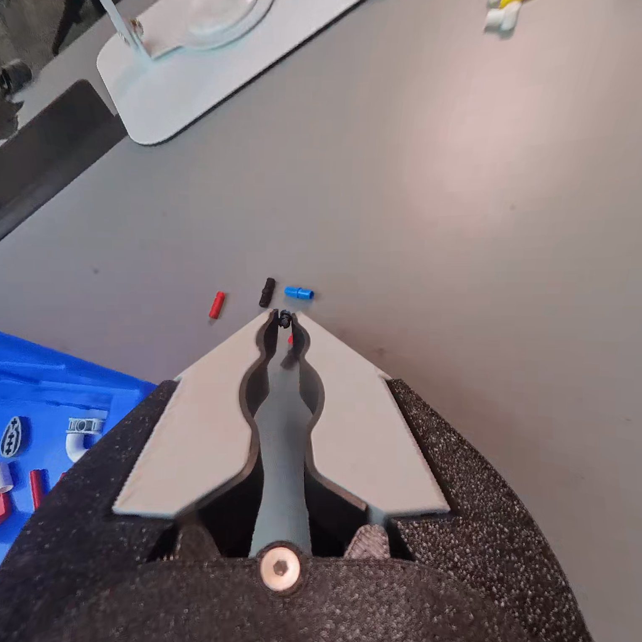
**Question:** Between the spot at (441,253) and the spot at (140,86), which is at greater depth?
**Answer:** My answer is the spot at (140,86).

**Question:** Camera distance of the spot at (27,27)?
**Answer:** 207.1 cm or so.

**Question:** How far apart, point to point, are the spot at (441,253) and the spot at (140,86)?
**Answer:** I'd say 27.8 cm.

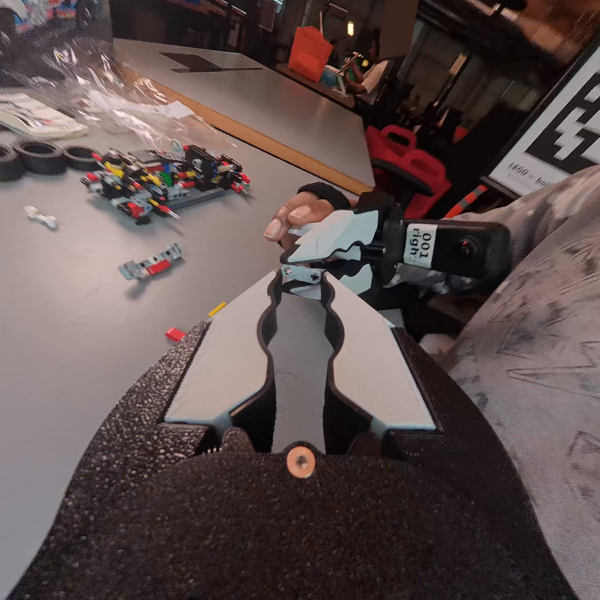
**Question:** Between the spot at (31,466) and the spot at (569,266), which is at greater depth?
**Answer:** My answer is the spot at (569,266).

**Question:** Camera distance of the spot at (202,433)?
**Answer:** 6.0 cm or so.

**Question:** How far apart, point to point, are the spot at (31,466) and the spot at (174,220)?
**Answer:** I'd say 27.4 cm.

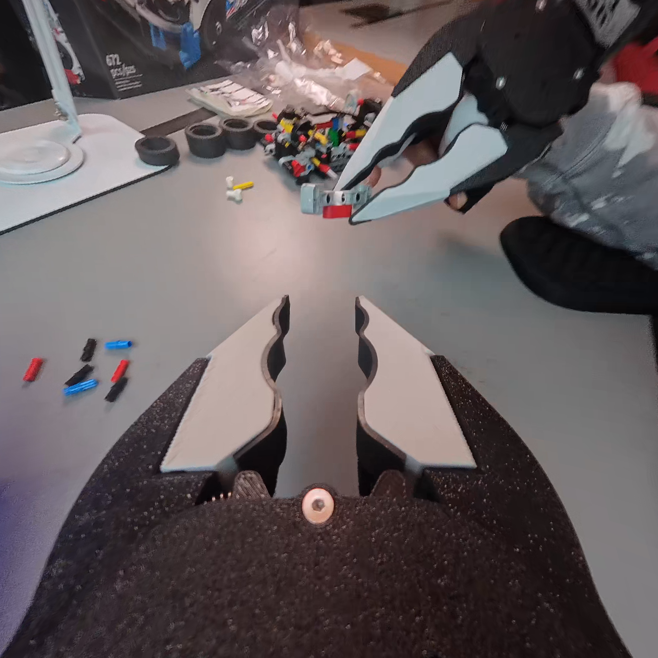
**Question:** Between the spot at (311,84) and the spot at (24,468), which is at greater depth?
**Answer:** My answer is the spot at (311,84).

**Question:** Camera distance of the spot at (251,407)?
**Answer:** 7.6 cm or so.

**Question:** How far apart, point to point, are the spot at (24,468) and the spot at (637,266)?
**Answer:** I'd say 51.1 cm.

